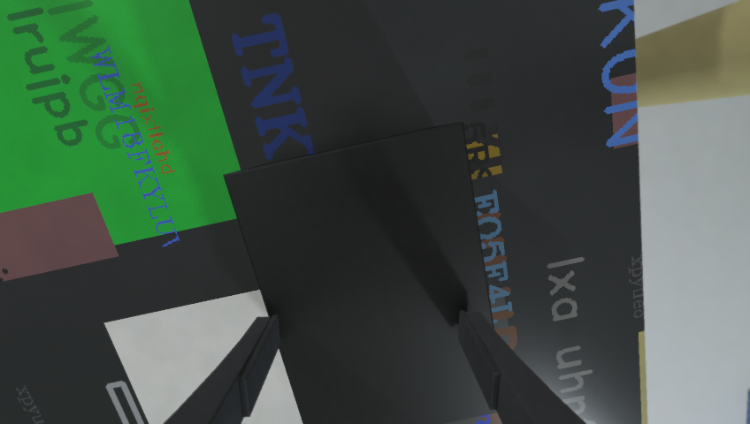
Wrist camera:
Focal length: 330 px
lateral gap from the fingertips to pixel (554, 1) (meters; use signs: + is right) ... +0.09
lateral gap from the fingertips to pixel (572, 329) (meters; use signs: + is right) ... +0.12
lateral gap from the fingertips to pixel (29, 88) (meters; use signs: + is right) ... -0.17
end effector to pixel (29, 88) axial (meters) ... 0.05
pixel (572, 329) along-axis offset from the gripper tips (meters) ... 0.05
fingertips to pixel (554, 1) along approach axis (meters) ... 0.05
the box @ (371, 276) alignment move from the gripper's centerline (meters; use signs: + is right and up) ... (+0.00, +0.02)
